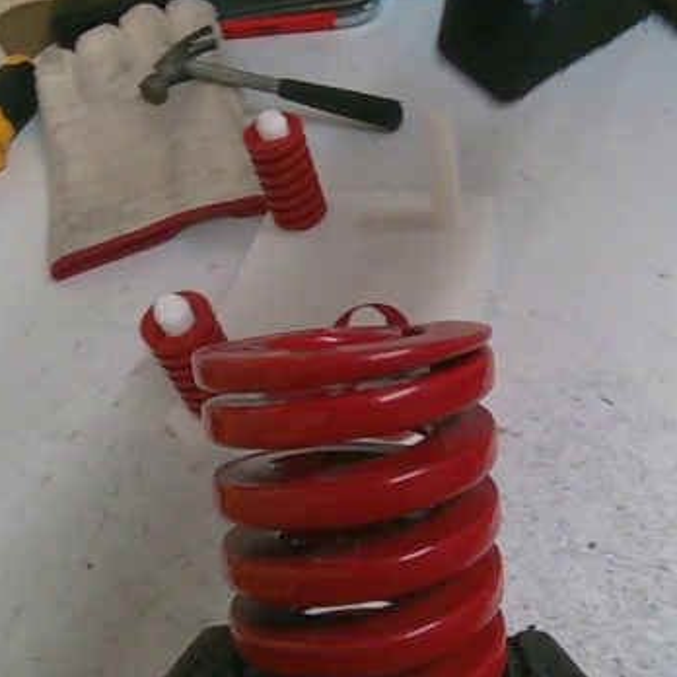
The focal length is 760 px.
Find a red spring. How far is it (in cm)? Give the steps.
Position in the image: (360, 553)
Opposite edges: (232, 612), (503, 582)
Size in the image = √((503 − 232)² + (612 − 582)²) = 273 px
True size ≈ 3.1 cm
Distance from the camera = focal length × true size / size in the image = 760 × 3.1 / 273 = 8.6 cm
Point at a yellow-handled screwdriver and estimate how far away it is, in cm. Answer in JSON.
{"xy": [10, 98], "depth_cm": 51.7}
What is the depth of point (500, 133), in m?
0.440
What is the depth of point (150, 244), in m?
0.430
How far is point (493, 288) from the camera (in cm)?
36.7
